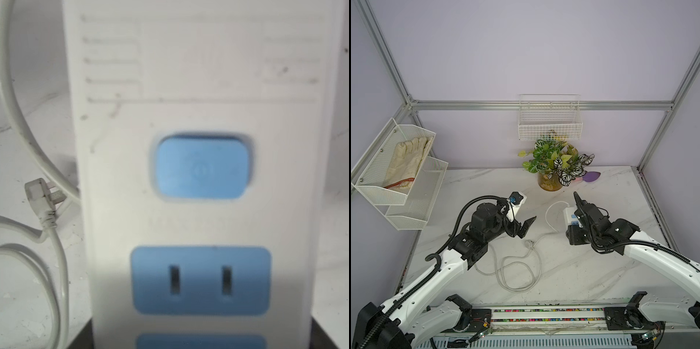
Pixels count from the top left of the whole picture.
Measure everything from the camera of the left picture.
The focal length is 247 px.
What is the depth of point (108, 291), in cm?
6.3
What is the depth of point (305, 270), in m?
0.064
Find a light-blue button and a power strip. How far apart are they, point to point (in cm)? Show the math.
Light-blue button: pixel (202, 167), depth ≈ 5.6 cm
Power strip: pixel (201, 65), depth ≈ 5.4 cm
Gap across the image ≈ 2.1 cm
Depth gap = 5.6 − 5.4 = 0.2 cm
Straight-line distance = √(gap across the image² + depth gap²) = √(2.1² + 0.2²) = 2.1 cm
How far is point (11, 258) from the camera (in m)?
0.276
